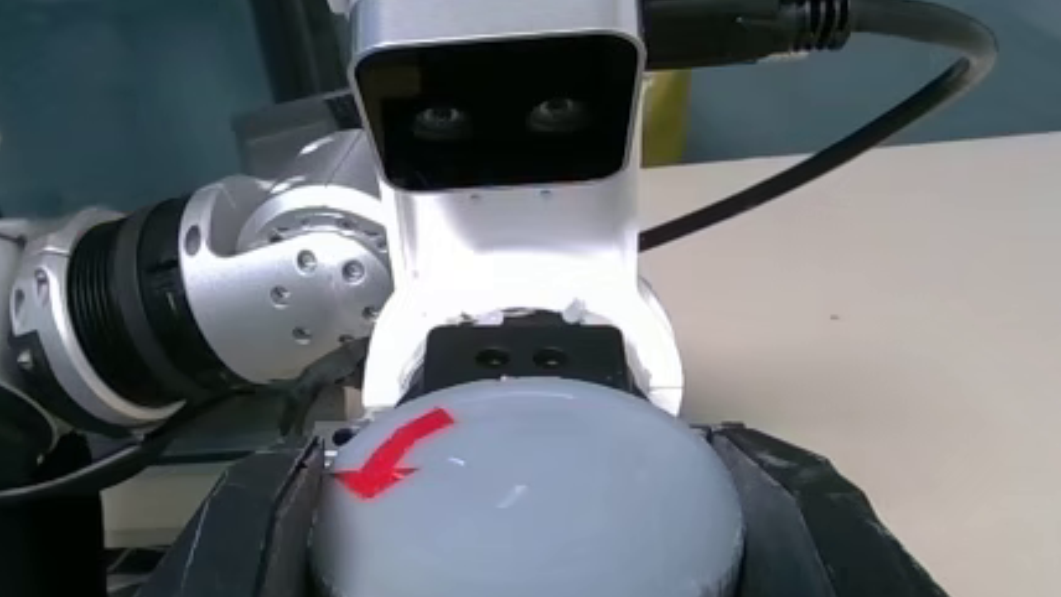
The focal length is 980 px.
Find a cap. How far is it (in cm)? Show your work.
Position in the image: (529, 521)
Opposite edges: (316, 524), (738, 571)
Apparent size = √((738 - 316)² + (571 - 524)²) = 425 px
True size ≈ 4.9 cm
Distance from the camera = focal length · true size / apparent size = 980 · 4.9 / 425 = 11.3 cm
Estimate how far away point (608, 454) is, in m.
0.123
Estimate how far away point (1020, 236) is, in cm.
52.5
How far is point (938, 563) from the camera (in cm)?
33.4
